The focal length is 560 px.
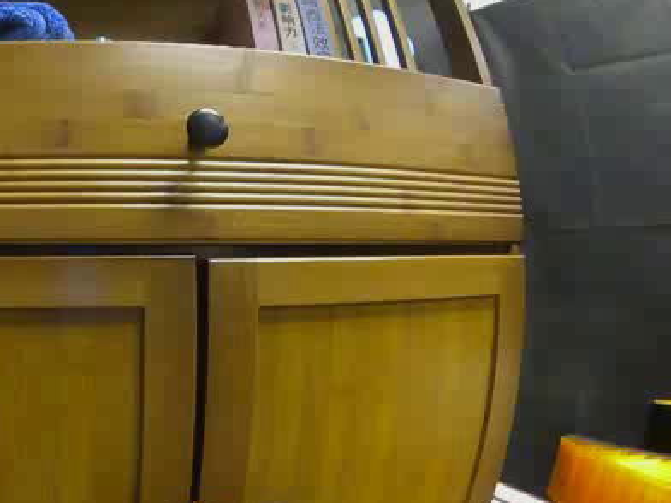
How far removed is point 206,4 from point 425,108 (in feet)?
1.803

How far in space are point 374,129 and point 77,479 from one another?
0.349 metres

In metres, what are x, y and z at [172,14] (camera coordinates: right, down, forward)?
(-0.219, -0.427, 0.773)

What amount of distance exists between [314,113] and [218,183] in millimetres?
99

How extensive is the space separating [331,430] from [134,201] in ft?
0.761

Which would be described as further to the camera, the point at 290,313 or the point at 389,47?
the point at 389,47

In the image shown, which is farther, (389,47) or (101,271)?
(389,47)

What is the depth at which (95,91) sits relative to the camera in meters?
0.317

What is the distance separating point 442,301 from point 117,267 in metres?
0.258

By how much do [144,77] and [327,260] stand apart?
0.615ft

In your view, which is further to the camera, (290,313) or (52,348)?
(290,313)

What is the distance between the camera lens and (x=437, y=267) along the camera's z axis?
433mm

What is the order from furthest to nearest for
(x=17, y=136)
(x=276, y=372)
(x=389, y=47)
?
(x=389, y=47) → (x=276, y=372) → (x=17, y=136)

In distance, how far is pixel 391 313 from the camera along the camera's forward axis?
41.5cm

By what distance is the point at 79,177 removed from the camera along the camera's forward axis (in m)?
0.305

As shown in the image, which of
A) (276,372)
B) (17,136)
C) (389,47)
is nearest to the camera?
(17,136)

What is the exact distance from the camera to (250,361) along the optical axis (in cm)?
35.6

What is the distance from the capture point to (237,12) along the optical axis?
0.704 metres

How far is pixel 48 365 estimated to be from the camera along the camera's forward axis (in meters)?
0.291

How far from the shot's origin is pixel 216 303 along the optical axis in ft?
1.132

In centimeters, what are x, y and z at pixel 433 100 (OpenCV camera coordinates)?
(9.4, -13.6, 44.6)

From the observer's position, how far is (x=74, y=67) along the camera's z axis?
1.025 ft

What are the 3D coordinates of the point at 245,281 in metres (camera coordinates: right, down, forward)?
(-0.059, 0.022, 0.355)
